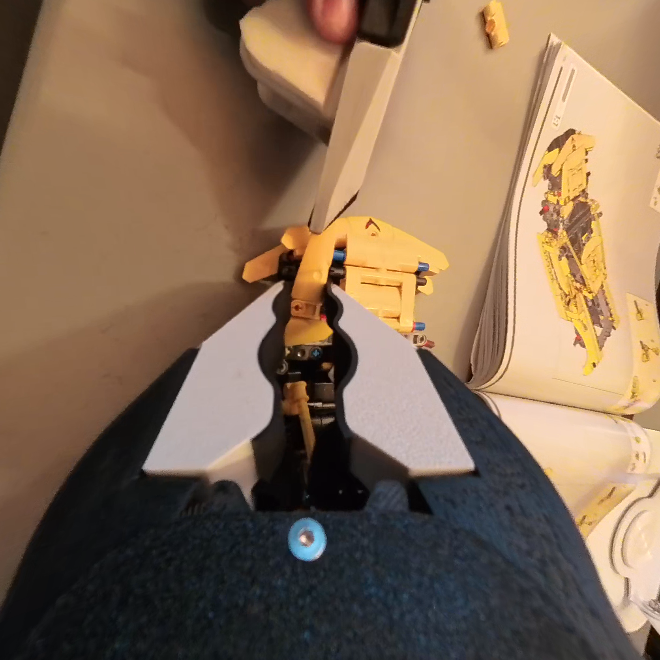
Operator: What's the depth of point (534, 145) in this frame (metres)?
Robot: 0.238m.
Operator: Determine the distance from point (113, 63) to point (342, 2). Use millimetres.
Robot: 111mm.
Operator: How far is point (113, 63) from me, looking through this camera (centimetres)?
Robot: 13.5cm.
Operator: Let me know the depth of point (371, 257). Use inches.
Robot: 6.1in.
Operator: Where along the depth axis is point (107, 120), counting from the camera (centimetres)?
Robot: 13.7cm.
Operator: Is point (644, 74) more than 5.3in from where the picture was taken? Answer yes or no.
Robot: Yes.
